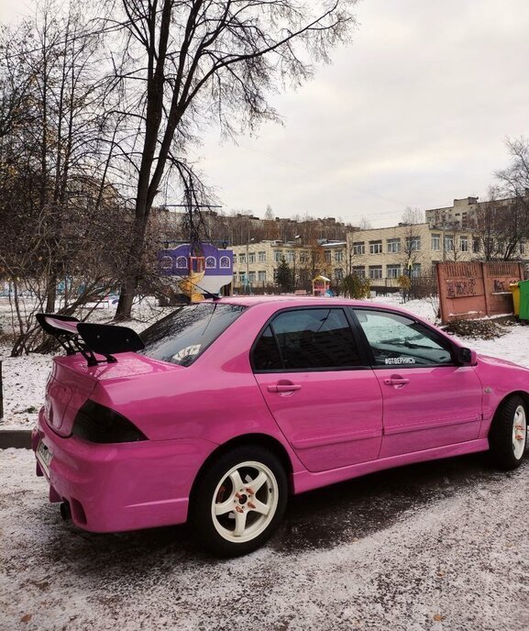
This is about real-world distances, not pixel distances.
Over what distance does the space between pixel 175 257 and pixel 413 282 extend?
115 ft

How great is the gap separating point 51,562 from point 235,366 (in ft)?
5.00

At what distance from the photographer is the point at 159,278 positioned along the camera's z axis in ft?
33.9

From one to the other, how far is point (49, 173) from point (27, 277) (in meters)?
4.31

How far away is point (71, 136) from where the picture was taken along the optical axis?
40.7 ft

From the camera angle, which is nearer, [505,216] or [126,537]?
[126,537]

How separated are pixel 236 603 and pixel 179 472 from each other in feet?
2.28

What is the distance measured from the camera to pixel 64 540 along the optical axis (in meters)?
3.10

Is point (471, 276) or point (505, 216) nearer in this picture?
point (471, 276)

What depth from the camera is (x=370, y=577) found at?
2.69 metres

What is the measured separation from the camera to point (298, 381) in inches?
122

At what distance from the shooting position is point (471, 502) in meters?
3.63

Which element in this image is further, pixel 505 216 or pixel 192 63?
pixel 505 216

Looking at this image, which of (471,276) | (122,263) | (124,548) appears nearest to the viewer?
(124,548)

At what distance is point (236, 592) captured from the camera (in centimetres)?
256

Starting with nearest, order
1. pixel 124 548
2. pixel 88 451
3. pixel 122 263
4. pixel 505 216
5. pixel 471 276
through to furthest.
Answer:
pixel 88 451 → pixel 124 548 → pixel 122 263 → pixel 471 276 → pixel 505 216

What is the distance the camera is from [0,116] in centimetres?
1096

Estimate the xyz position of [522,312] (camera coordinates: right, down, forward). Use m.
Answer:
(8.19, -0.10, 15.79)

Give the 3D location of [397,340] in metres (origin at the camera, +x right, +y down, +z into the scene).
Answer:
(1.05, 0.20, 3.92)

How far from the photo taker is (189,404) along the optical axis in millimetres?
2672

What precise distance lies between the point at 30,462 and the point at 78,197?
28.1ft

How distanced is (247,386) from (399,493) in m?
1.74

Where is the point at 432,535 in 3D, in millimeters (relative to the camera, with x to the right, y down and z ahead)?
(1063, 1392, 3148)
